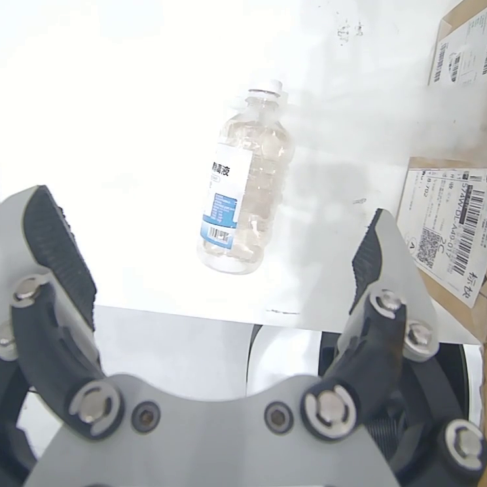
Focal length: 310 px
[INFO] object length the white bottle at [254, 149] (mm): 198
